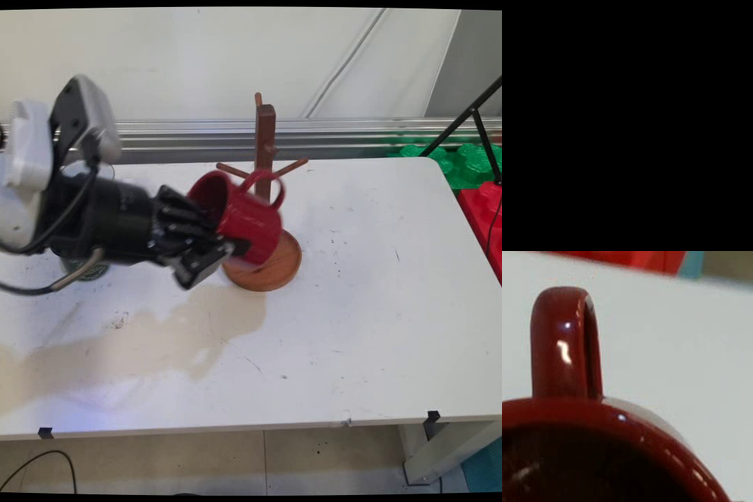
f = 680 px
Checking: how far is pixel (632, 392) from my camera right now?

About 61.1 centimetres

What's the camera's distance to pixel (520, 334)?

About 66.4 centimetres

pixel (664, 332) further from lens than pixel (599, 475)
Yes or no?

Yes

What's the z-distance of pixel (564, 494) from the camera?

About 19.9 centimetres

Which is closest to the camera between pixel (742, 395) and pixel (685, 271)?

Pixel (742, 395)

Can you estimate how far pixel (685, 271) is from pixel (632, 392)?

About 64.3 centimetres

